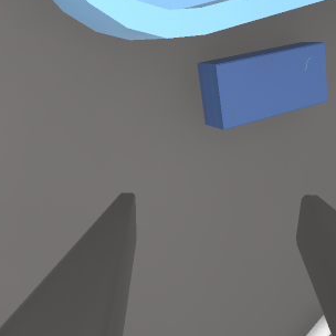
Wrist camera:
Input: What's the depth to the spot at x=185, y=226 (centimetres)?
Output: 14.1 centimetres
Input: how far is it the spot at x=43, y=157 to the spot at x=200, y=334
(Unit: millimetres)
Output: 82 millimetres
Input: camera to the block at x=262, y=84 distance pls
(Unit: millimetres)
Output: 127 millimetres
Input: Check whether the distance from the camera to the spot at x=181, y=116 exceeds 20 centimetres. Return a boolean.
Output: false
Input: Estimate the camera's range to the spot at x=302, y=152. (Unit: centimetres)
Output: 15.5 centimetres
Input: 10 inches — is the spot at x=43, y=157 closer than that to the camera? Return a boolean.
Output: true
